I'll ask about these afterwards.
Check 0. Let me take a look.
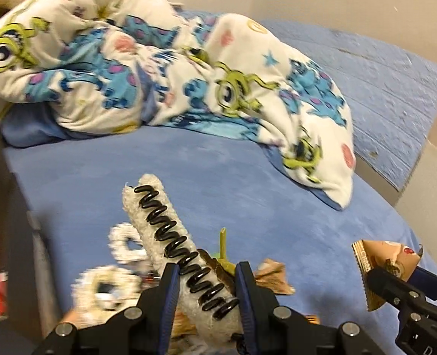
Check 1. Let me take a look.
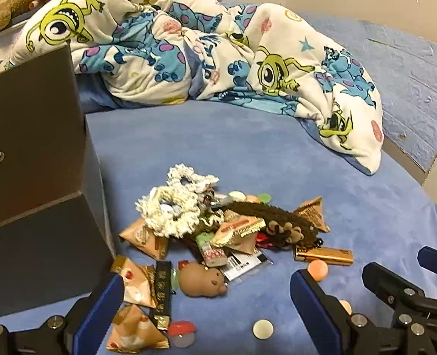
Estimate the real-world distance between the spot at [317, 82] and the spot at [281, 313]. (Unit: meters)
About 0.606 m

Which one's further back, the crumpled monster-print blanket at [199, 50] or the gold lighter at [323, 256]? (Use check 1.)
The crumpled monster-print blanket

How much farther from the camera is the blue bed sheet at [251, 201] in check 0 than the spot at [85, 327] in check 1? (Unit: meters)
0.334 m

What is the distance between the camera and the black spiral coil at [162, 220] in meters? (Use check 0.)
About 0.137 m

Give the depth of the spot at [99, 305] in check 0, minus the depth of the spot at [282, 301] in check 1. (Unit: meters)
-0.044 m

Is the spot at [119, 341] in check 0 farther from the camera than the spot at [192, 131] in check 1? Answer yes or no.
No

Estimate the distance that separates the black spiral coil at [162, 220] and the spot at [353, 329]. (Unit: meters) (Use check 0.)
About 0.117 m

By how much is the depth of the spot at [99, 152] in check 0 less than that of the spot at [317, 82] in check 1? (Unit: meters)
0.091 m

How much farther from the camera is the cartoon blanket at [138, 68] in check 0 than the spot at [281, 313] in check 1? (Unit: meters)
0.358 m

